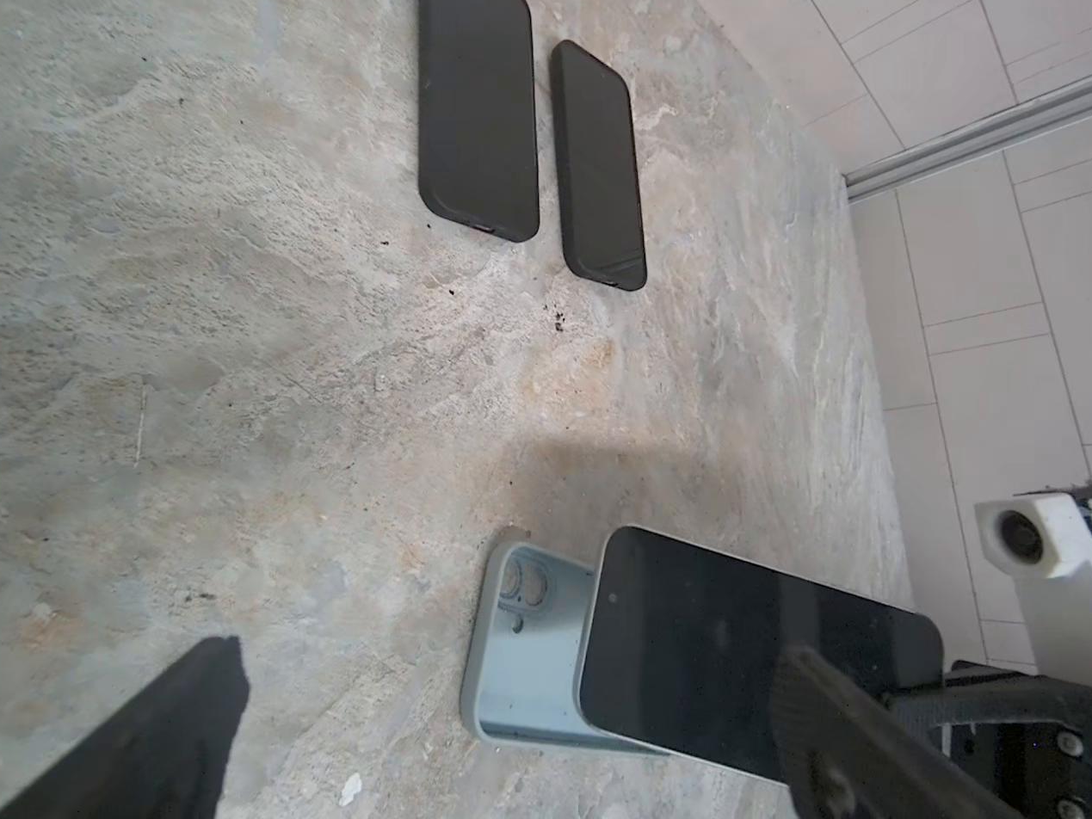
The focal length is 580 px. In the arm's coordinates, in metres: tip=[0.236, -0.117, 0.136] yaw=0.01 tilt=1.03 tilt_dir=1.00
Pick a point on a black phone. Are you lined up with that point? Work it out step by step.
Black phone: at (696, 616)
Where the gripper would land if lowered straight down: (227, 616)
Error right in the image: about 0.153 m
Error up in the image: about -0.006 m
Image right, in the arm's axes = (cos(yaw), sin(yaw)) = (cos(0.01), sin(0.01)) = (1.000, 0.010)
Image up, in the arm's axes = (-sin(yaw), cos(yaw)) = (-0.010, 1.000)
Move = error right * image right + error up * image up = 0.153 * (1.000, 0.010) + (-0.006) * (-0.010, 1.000) = (0.153, -0.004) m
Target = tip + move = (0.236, -0.117) + (0.153, -0.004) = (0.389, -0.121) m
Distance to move = sqrt(0.153^2 + (-0.004)^2) = 0.153 m
Lined up (within 0.02 m)? 0.153 >= 0.02, so no
